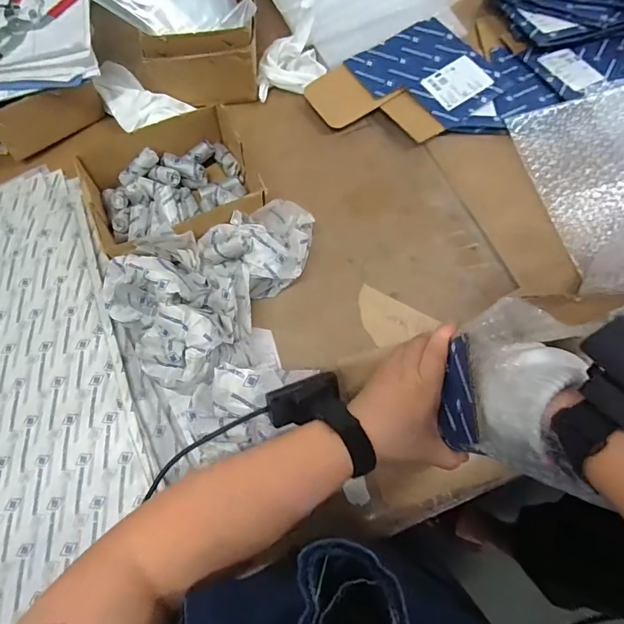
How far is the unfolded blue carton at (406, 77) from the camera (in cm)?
60.6
